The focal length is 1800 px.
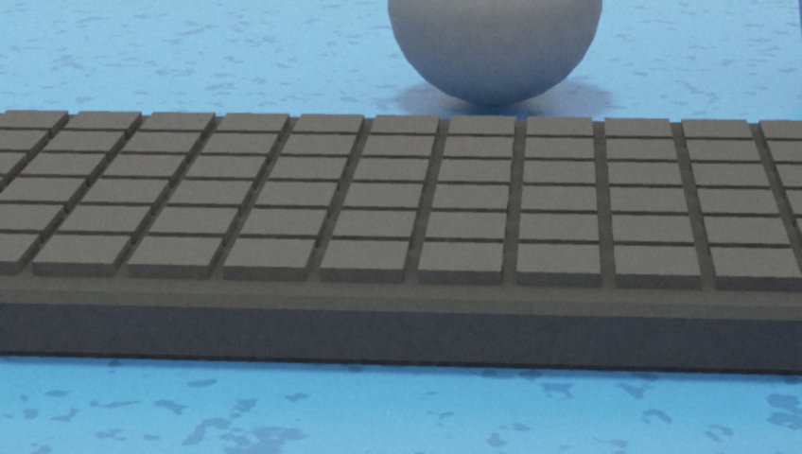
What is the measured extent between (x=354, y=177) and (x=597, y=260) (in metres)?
0.074

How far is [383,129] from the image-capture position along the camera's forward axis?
0.441 meters

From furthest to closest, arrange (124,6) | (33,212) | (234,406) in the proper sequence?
1. (124,6)
2. (33,212)
3. (234,406)

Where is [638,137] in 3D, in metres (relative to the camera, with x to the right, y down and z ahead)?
(0.057, -0.021, 0.434)

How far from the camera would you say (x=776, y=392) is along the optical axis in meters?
0.333

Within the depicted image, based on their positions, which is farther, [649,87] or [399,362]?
[649,87]

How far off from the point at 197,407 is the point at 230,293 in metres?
0.026

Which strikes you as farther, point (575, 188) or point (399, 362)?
point (575, 188)

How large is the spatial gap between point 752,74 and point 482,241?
219 mm

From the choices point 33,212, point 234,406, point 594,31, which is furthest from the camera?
point 594,31

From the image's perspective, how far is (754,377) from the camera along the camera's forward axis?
0.340m

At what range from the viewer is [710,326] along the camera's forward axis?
13.25 inches

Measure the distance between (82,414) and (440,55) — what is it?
203mm

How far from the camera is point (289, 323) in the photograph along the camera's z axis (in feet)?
1.127

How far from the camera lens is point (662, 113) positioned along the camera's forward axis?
0.516m

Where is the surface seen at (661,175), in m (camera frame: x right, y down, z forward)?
(0.058, -0.012, 0.403)

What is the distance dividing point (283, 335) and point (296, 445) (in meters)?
0.035

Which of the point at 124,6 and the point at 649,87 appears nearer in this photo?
the point at 649,87

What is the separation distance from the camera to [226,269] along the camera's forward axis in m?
0.351

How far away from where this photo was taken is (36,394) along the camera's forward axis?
336mm

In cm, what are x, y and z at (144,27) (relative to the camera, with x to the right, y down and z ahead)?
(-8.9, -6.9, 62.7)

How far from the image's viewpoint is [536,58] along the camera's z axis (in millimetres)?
498

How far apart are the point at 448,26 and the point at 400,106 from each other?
39mm
